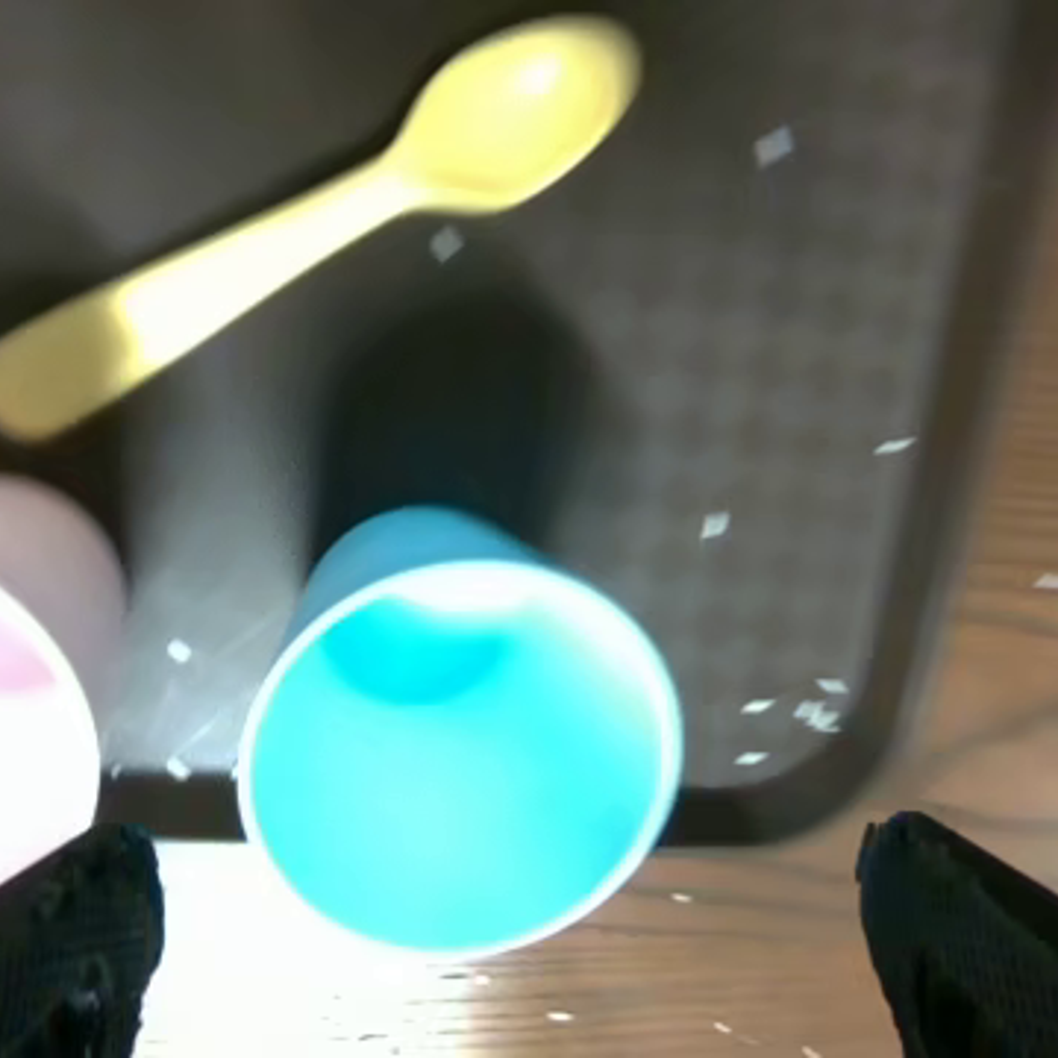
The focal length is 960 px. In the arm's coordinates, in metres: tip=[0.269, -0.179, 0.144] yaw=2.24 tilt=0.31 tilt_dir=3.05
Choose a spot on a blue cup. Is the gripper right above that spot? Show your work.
Blue cup: at (459, 739)
Where the gripper would land: (377, 552)
Gap right in the image ≈ 0.019 m
Gap up in the image ≈ -0.048 m
Image right, in the arm's axes = (cos(yaw), sin(yaw)) = (cos(2.24), sin(2.24)) = (-0.620, 0.784)
Image up, in the arm's axes = (-sin(yaw), cos(yaw)) = (-0.784, -0.620)
Move = gap right · image right + gap up · image up = 0.019 · (-0.620, 0.784) + (-0.048) · (-0.784, -0.620) = (0.026, 0.045) m
New position = tip + move = (0.269, -0.179) + (0.026, 0.045) = (0.295, -0.134) m
Length of the move = √(0.026² + 0.045²) = 0.052 m
Lined up (within 0.02 m)? 0.052 ≥ 0.02, so no
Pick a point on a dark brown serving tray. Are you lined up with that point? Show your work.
Dark brown serving tray: at (630, 380)
Where the gripper would land: (377, 552)
Gap right in the image ≈ 0.067 m
Gap up in the image ≈ 0.036 m
Image right, in the arm's axes = (cos(yaw), sin(yaw)) = (cos(2.24), sin(2.24)) = (-0.620, 0.784)
Image up, in the arm's axes = (-sin(yaw), cos(yaw)) = (-0.784, -0.620)
Move = gap right · image right + gap up · image up = 0.067 · (-0.620, 0.784) + 0.036 · (-0.784, -0.620) = (-0.070, 0.030) m
New position = tip + move = (0.269, -0.179) + (-0.070, 0.030) = (0.199, -0.149) m
Length of the move = √((-0.070)² + 0.030²) = 0.076 m
Lined up (within 0.02 m)? 0.076 ≥ 0.02, so no
